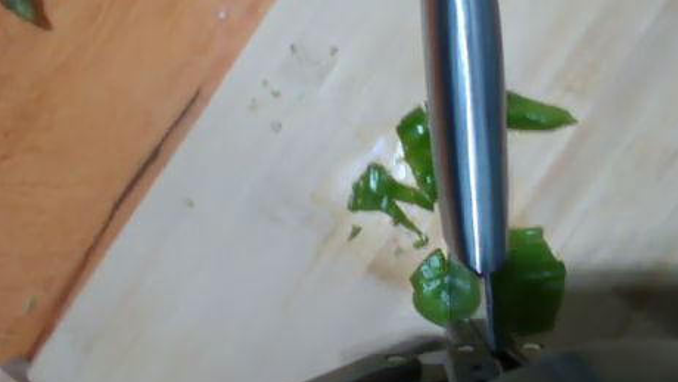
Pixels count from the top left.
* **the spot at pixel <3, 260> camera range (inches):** 11.9
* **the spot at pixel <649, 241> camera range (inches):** 10.2
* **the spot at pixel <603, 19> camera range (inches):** 10.3
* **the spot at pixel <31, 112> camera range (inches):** 11.9
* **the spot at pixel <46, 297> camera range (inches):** 11.8
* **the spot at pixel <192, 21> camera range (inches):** 11.6
